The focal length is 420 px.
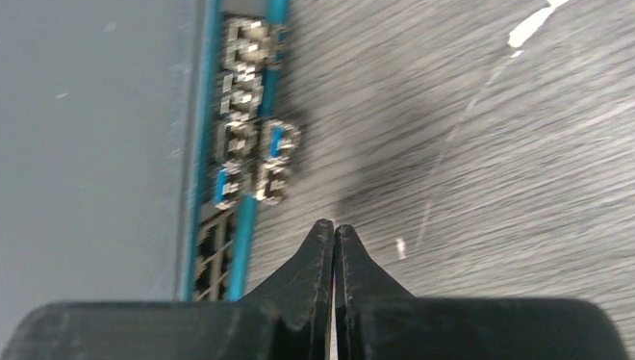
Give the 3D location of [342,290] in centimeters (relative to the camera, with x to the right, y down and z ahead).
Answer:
(0.6, 2.3, 8.7)

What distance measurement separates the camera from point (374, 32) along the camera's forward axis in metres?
0.132

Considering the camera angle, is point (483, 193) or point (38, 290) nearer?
point (483, 193)

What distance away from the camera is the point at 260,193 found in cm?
14.6

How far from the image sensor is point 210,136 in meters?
0.126

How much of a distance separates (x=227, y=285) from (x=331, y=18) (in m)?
0.105

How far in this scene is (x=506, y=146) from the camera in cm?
12.9

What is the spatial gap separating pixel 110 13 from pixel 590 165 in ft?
0.482

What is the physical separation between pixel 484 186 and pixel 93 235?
5.14 inches

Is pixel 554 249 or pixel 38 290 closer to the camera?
pixel 554 249

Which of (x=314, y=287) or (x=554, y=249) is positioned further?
(x=554, y=249)

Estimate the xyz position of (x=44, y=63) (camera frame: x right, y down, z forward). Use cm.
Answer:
(-8.2, -3.5, 13.0)

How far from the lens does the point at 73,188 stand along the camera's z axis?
0.139 meters

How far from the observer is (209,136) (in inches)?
4.92

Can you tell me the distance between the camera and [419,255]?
0.148m

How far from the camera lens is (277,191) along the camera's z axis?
14.7cm

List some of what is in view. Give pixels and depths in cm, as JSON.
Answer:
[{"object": "switch port", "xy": [241, 91], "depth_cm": 12.6}]
